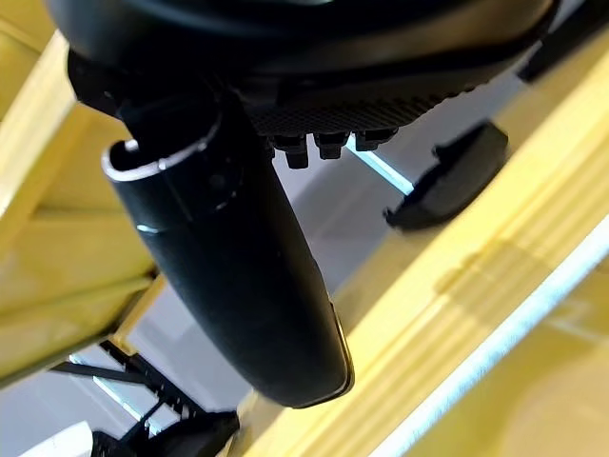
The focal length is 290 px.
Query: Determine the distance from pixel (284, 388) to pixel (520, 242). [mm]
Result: About 207 millimetres.
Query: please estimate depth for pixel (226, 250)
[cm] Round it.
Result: About 5 centimetres.
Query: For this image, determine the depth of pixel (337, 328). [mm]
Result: About 84 millimetres.
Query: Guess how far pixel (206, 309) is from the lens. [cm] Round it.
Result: About 6 centimetres.
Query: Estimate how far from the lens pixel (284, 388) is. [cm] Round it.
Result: About 7 centimetres.
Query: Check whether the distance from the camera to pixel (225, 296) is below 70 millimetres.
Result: Yes.
